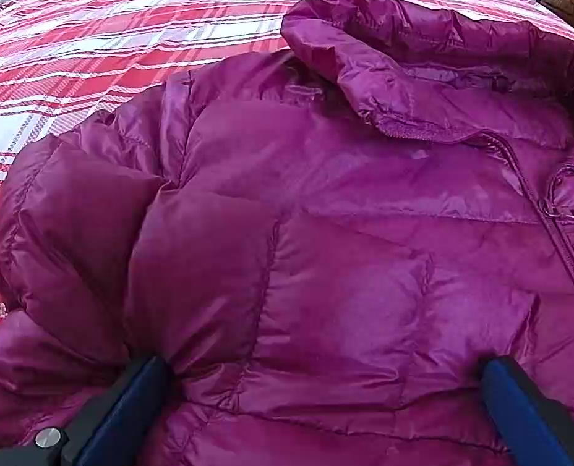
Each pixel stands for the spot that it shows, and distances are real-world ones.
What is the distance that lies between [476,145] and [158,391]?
0.155 m

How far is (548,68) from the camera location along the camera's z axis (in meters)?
0.179

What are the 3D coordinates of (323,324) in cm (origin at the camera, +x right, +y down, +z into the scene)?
(0.9, 2.3, 9.5)

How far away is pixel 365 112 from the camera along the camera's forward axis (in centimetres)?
11.7

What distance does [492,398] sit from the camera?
0.276ft

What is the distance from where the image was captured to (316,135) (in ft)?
0.450

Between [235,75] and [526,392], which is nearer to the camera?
[526,392]

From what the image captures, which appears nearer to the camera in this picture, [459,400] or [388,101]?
[459,400]

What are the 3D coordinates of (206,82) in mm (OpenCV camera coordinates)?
(-37, -67, 158)

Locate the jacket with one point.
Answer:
[382, 287]

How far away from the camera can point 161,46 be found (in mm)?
294

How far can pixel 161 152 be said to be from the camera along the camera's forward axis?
0.465 feet

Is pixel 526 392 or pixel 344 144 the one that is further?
pixel 344 144

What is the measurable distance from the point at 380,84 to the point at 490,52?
11.3 centimetres

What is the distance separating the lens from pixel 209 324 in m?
0.098

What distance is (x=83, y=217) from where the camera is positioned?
10.1 cm

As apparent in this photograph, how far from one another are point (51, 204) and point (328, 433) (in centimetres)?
10.1

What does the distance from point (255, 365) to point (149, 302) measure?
3.4cm
